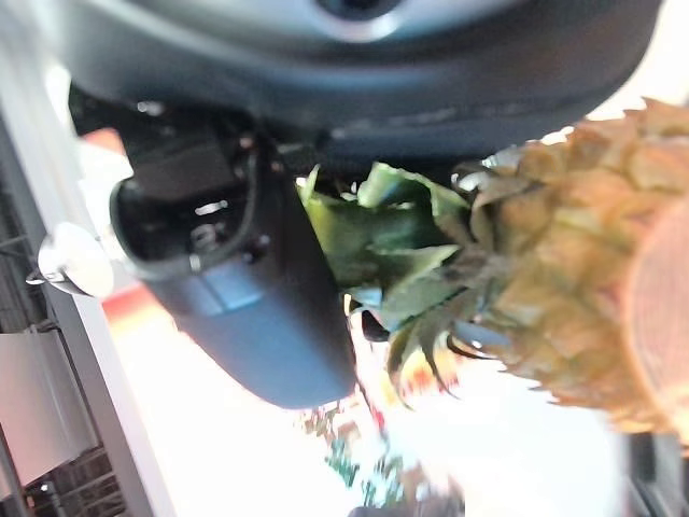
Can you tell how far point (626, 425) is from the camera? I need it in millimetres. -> 85 mm.
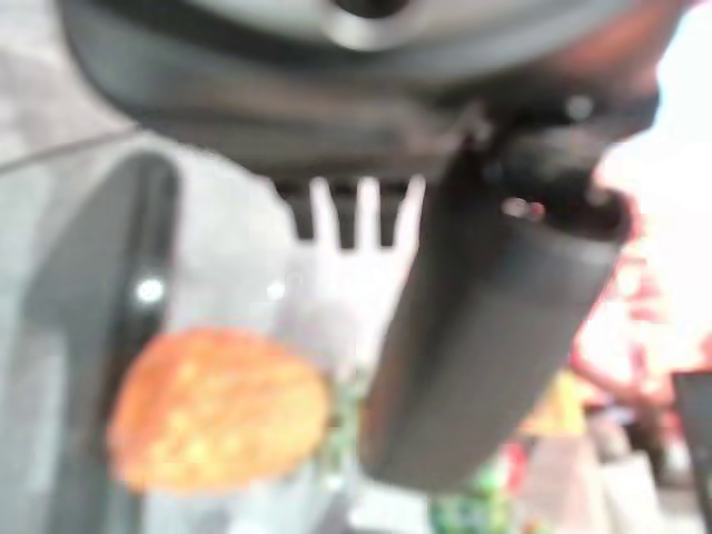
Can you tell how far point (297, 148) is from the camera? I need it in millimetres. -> 64 mm.
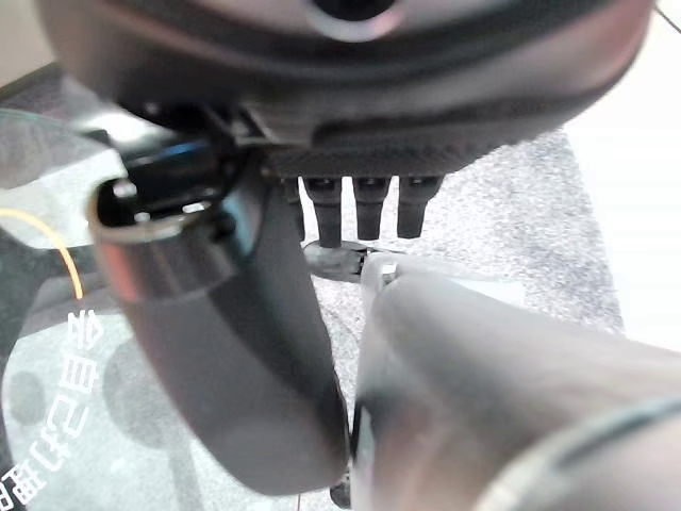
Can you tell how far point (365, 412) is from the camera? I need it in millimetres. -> 79 mm.
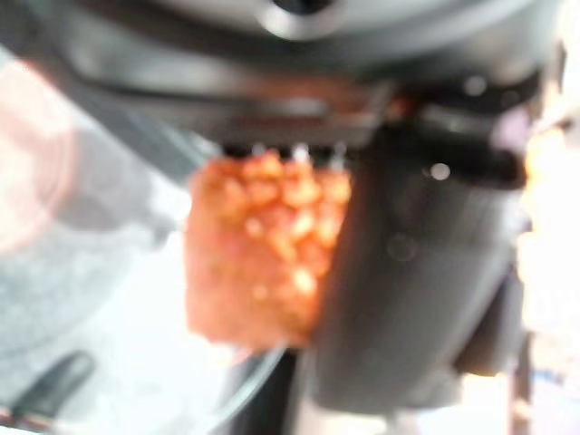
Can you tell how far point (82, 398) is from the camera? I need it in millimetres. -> 474 mm.
